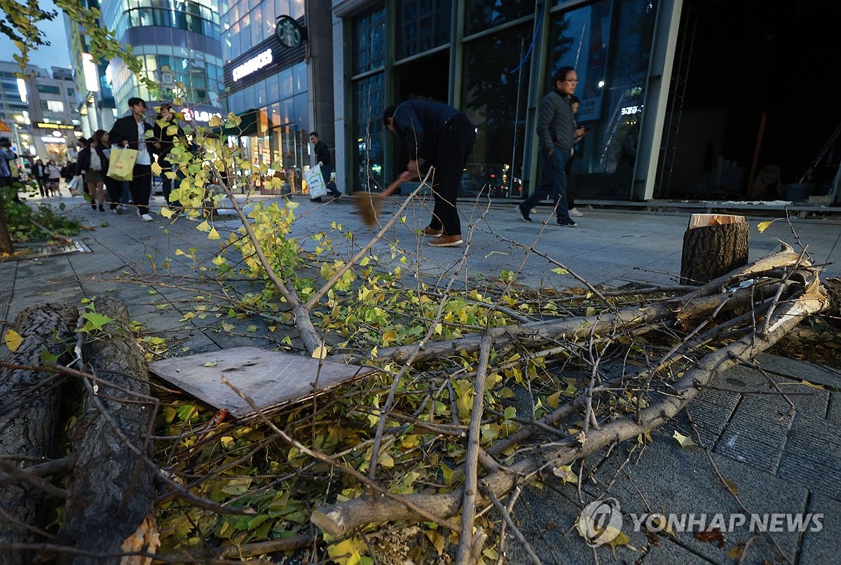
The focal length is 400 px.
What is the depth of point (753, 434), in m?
1.383
